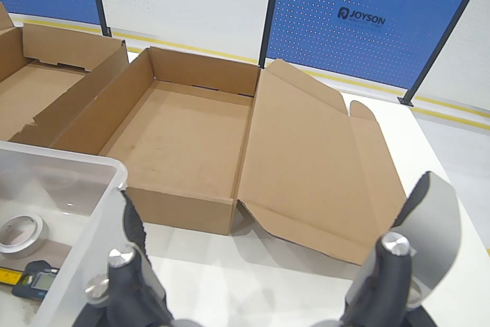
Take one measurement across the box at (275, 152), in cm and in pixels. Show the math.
True size ~ 48.7 cm
Edges: (77, 114), (398, 177)
Size in the image = sqrt((398 - 77)**2 + (177 - 114)**2) = 327 px
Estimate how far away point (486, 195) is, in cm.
163.8
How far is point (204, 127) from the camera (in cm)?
42.9
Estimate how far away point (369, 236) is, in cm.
32.6
